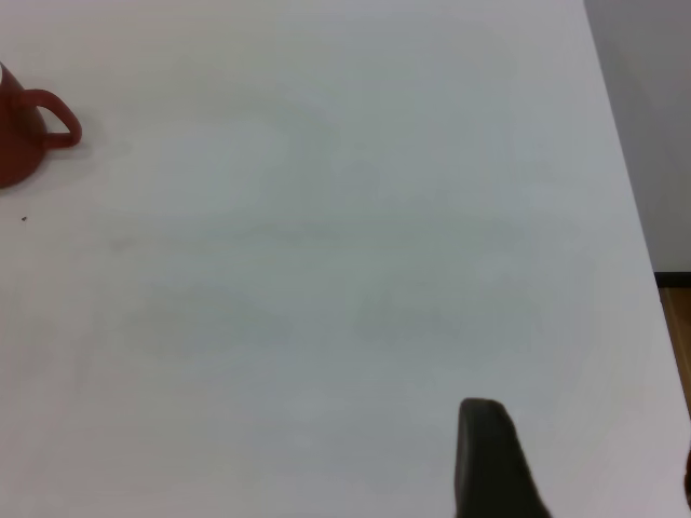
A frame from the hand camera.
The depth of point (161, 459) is forty-seven centimetres.
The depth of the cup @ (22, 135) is fifty-six centimetres.
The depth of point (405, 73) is sixty-seven centimetres.
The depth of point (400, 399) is fifty centimetres.
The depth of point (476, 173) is sixty-one centimetres.
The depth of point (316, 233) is fifty-seven centimetres.
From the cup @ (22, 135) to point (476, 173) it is forty centimetres.
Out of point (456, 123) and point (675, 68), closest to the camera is point (456, 123).
